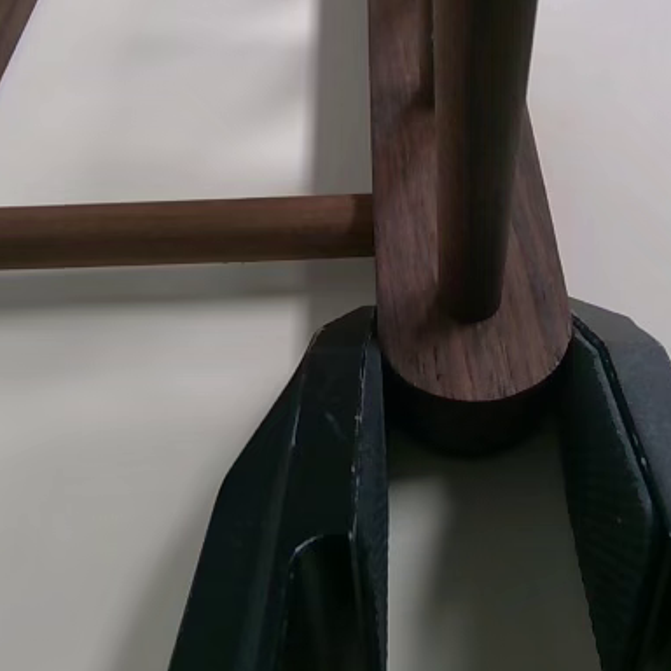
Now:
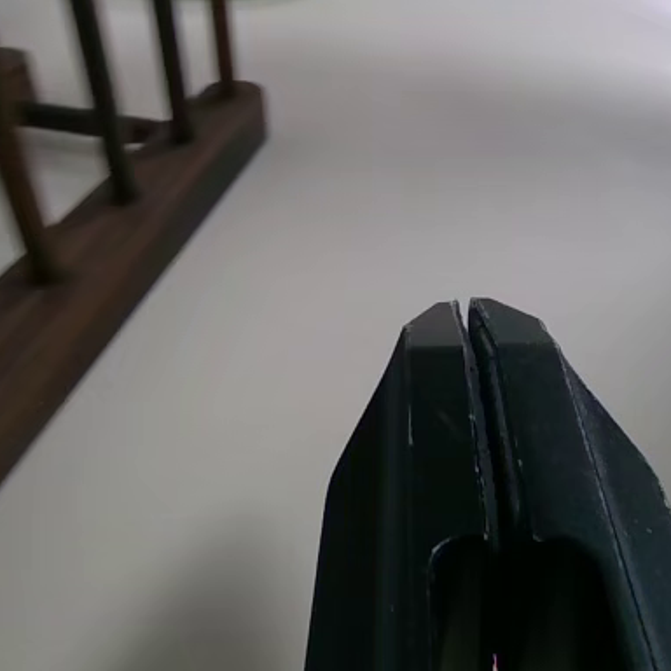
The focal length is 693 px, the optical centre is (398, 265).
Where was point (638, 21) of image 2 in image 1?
out of view
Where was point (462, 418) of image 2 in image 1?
on the gripper
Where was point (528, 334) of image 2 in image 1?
on the gripper
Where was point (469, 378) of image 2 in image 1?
on the gripper
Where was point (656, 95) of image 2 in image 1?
out of view
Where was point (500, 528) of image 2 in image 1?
on the gripper
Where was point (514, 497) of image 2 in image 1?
on the gripper
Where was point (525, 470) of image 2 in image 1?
on the gripper
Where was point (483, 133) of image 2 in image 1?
out of view
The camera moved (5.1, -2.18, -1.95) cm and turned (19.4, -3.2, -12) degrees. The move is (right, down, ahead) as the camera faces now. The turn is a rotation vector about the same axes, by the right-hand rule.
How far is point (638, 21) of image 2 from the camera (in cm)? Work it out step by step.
In image 1: out of view, so can't triangulate
Depth: about 41.9 cm
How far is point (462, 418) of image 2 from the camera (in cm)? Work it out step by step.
In image 1: it moves with the camera, so can't triangulate
Depth: about 7.0 cm
